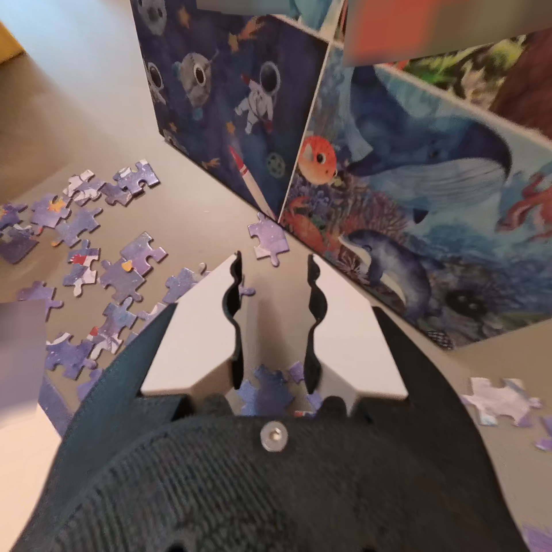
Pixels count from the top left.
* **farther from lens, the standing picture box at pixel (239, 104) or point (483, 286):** standing picture box at pixel (239, 104)
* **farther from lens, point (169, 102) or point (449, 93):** point (169, 102)
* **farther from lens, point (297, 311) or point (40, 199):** point (40, 199)
